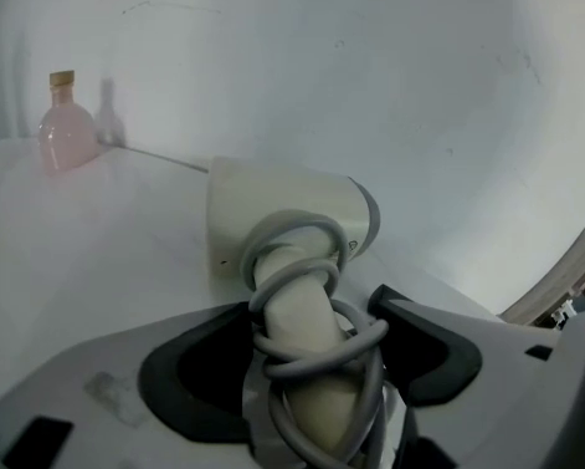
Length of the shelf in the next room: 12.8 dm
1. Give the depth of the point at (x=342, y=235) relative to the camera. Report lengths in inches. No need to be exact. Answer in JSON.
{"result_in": 5}
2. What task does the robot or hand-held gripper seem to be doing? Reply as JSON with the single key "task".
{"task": "grasping a hair dryer by its cord-wrapped handle"}
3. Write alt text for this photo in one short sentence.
A gripper closes in on a cream hair dryer wrapped in its grey cord, with a pink bottle in the background.
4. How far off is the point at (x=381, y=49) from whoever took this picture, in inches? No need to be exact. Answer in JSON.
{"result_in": 5}
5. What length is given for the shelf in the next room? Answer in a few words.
12.8 dm
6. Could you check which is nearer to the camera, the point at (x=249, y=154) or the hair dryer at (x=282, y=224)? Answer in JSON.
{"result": "hair dryer at (x=282, y=224)"}
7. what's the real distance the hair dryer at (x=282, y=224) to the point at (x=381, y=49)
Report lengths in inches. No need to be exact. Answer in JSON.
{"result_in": 8}
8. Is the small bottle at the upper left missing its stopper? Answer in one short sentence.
No, the bottle has a stopper in its neck.
